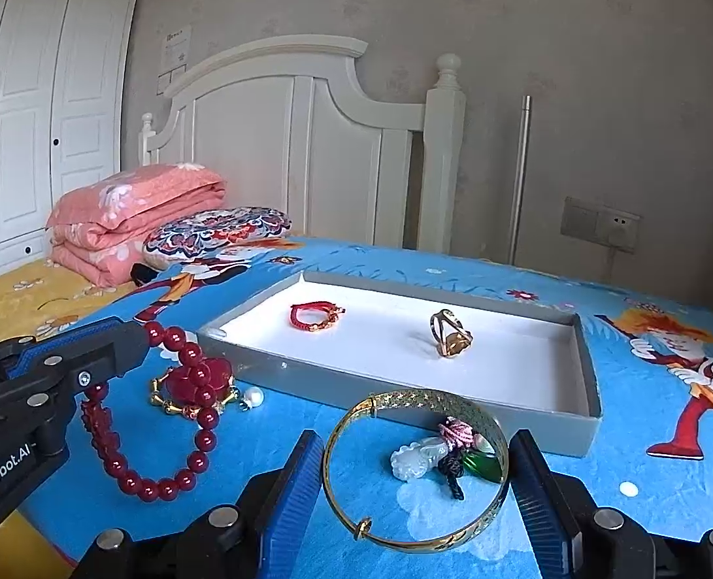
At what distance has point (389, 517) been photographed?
176 millimetres

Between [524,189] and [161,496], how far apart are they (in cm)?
82.4

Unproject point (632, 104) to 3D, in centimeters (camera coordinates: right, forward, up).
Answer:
(57.0, 65.9, 43.0)

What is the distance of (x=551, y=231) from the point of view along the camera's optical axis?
0.84 m

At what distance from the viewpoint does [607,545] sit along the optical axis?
5.2cm

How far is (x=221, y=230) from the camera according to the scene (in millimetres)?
856

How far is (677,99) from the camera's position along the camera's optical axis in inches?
23.28

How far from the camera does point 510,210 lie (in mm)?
888

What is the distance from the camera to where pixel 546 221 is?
2.760 feet

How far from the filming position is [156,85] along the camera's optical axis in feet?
5.42

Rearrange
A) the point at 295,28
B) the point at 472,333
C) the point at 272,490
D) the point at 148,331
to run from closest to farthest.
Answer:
the point at 272,490, the point at 148,331, the point at 472,333, the point at 295,28

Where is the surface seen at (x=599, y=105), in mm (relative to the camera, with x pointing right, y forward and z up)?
(508, 704, 428)

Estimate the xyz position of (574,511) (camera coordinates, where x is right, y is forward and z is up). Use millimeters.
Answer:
(43, 64, -44)

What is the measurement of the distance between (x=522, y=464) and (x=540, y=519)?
0.02 metres

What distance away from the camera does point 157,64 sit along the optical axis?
63.78 inches

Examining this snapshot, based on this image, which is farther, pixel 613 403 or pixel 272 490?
pixel 613 403

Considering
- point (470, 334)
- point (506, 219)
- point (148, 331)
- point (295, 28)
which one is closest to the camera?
point (148, 331)

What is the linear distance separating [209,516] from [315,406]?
0.648 feet

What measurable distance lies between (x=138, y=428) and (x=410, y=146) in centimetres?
87.9

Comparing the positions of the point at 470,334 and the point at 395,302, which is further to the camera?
the point at 395,302

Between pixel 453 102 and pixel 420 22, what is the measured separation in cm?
29.3

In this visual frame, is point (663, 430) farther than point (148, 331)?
Yes

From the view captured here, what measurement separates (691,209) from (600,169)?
0.740 feet
